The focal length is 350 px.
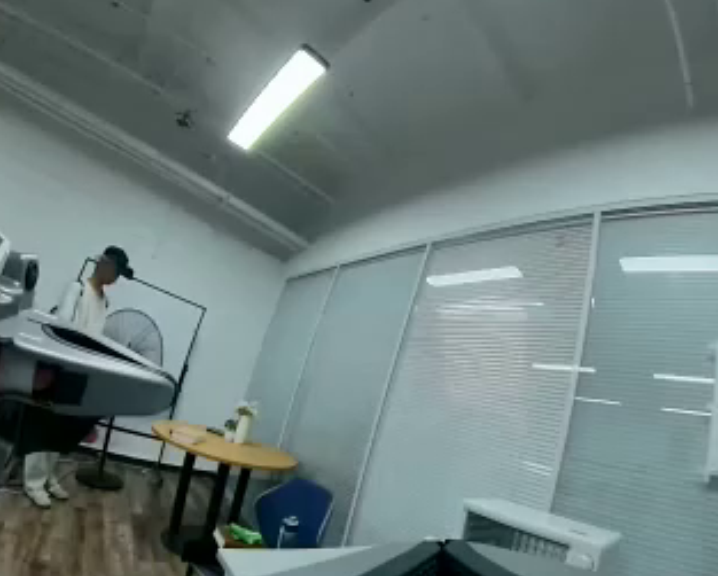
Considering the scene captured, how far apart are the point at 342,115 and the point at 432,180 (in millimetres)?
1130

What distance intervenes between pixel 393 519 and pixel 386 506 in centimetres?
8.7

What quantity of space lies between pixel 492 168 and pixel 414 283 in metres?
0.913

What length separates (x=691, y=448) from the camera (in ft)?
2.235

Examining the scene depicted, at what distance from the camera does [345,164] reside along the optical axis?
3638 mm

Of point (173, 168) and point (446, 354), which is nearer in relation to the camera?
point (446, 354)

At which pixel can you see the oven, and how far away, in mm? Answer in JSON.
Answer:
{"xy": [535, 531], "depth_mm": 596}

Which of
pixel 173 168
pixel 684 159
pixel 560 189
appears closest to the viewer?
pixel 684 159

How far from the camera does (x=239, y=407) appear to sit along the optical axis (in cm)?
234.2

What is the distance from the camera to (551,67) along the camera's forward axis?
2.002 m

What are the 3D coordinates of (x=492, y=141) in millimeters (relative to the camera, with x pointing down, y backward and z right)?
(-1069, -2322, 876)

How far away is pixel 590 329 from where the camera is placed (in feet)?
3.841

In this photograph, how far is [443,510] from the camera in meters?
1.274

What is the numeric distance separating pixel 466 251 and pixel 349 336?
1.027m

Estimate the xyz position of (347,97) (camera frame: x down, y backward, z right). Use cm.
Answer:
(-162.5, -297.2, -14.8)

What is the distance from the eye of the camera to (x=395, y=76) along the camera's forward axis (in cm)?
264.8

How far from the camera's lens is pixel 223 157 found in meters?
3.702

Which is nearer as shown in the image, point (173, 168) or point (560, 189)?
point (560, 189)
